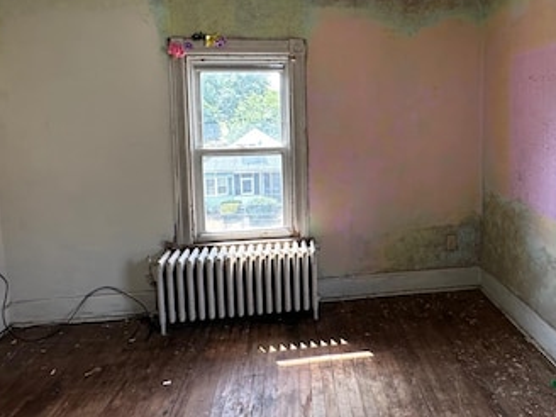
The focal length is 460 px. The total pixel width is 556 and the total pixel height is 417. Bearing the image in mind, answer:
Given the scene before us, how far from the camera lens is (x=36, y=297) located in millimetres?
3668

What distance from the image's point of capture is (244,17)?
3.21m

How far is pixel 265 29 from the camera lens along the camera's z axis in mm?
3221

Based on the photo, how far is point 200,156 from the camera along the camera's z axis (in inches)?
137

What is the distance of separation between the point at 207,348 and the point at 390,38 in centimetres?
245

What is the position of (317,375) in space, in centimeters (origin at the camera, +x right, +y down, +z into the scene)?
(26, 91, 279)

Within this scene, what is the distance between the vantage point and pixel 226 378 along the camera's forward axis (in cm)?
286

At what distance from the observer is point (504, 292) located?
320 cm

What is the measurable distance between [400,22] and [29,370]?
127 inches

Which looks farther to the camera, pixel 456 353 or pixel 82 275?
pixel 82 275

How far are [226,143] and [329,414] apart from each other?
1914mm

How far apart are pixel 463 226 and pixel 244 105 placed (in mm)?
1949

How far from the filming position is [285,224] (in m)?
3.61

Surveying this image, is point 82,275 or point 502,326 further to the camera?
point 82,275

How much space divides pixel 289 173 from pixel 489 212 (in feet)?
5.14

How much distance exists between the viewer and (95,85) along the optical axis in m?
3.33

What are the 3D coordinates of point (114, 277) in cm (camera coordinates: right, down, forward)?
(-109, 44, 364)

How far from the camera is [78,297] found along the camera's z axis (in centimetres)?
367

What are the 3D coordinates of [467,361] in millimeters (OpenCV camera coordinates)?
(1127, 889, 2727)

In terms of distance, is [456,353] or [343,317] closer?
[456,353]

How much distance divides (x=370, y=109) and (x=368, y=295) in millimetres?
1450
